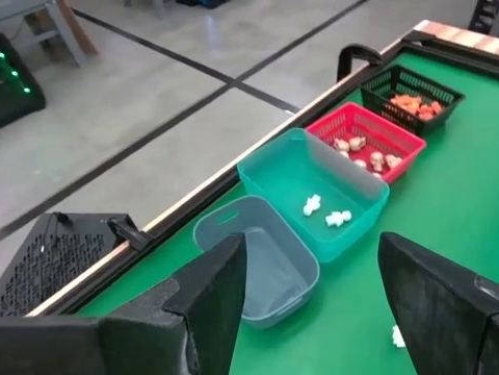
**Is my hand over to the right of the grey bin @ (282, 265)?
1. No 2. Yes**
2

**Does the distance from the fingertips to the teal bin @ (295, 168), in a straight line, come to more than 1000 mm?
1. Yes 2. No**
2

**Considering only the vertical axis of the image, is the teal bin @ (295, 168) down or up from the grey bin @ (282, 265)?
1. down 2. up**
2

